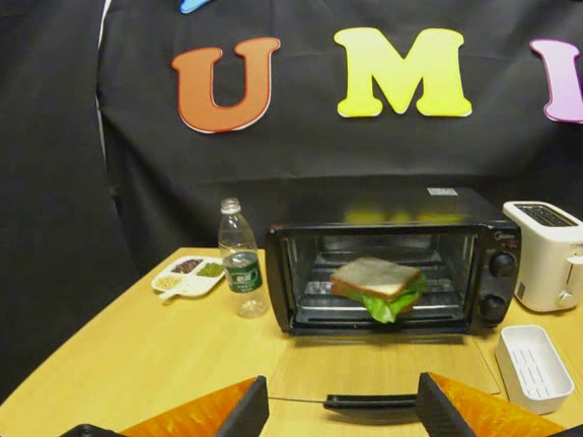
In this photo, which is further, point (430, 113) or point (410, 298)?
point (430, 113)

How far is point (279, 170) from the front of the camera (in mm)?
824

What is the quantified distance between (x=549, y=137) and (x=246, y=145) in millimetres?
798

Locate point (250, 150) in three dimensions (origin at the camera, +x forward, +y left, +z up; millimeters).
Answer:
(827, 109, 201)

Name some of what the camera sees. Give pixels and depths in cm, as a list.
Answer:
- open oven [391, 263]: 47.9 cm

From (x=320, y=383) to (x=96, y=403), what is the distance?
12.91 inches

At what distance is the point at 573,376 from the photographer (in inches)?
9.59

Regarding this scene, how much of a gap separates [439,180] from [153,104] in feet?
2.69

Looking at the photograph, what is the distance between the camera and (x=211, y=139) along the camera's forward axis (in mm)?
838

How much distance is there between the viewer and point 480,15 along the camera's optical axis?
1.979 feet

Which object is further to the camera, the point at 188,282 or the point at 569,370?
the point at 188,282

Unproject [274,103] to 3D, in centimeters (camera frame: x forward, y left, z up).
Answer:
(78.9, 5.3, 33.5)

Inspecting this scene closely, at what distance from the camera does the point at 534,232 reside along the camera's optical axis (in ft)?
1.25

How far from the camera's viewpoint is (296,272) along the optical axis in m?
0.46

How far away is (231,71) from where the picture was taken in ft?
2.58

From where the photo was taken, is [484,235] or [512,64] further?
[512,64]

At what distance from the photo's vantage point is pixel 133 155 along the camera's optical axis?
88.7 cm

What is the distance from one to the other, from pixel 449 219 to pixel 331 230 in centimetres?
15.0
